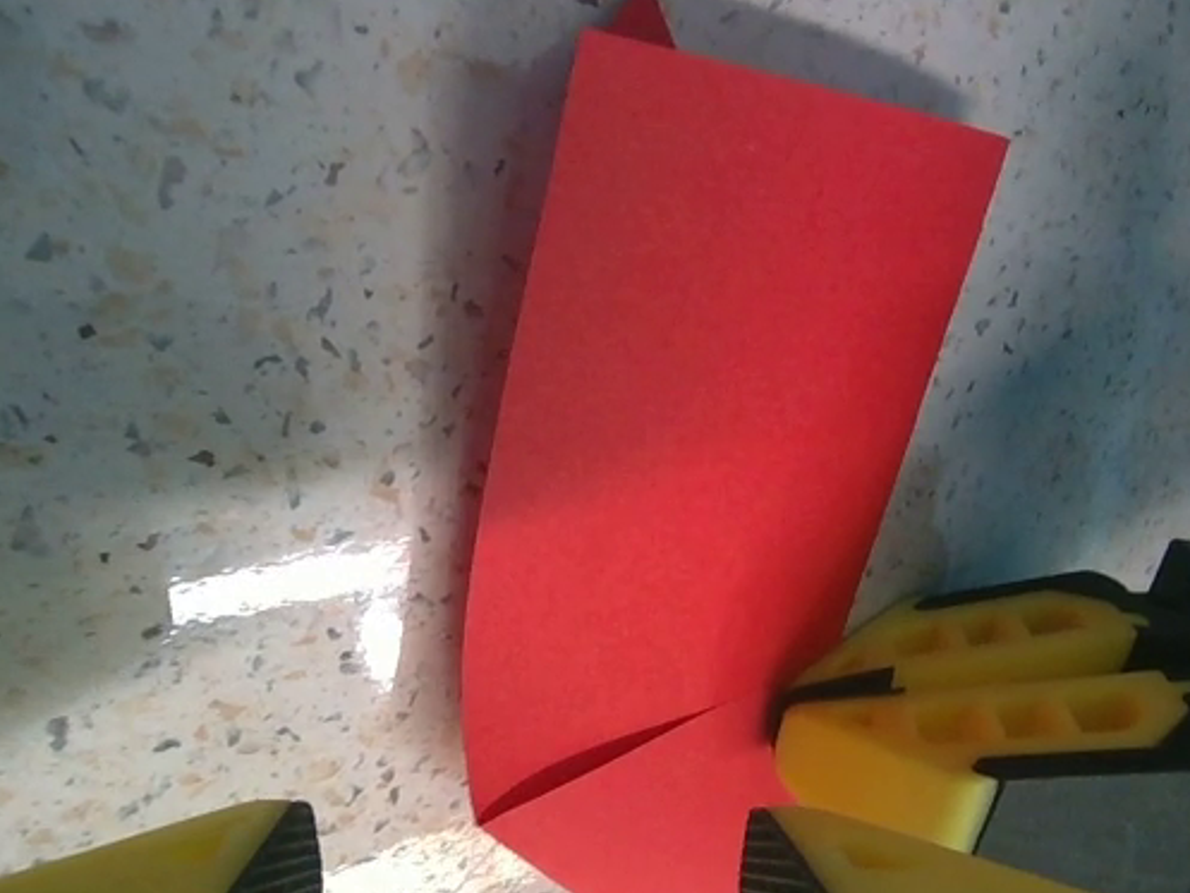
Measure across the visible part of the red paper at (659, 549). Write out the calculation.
Actual span ≈ 12.6 cm
Opposite edges: (562, 884), (796, 85)
Apparent span = √((796 − 562)² + (884 − 85)²) = 833 px
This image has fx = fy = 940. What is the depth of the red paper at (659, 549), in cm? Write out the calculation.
Distance from the camera = focal length × actual span ÷ apparent span = 940 × 12.6 ÷ 833 = 14.2 cm
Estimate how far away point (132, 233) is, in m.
0.092
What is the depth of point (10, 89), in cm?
8.3
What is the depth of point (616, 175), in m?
0.115
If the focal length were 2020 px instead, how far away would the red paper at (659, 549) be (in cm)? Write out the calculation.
Distance from the camera = focal length × actual span ÷ apparent span = 2020 × 12.6 ÷ 833 = 30.6 cm
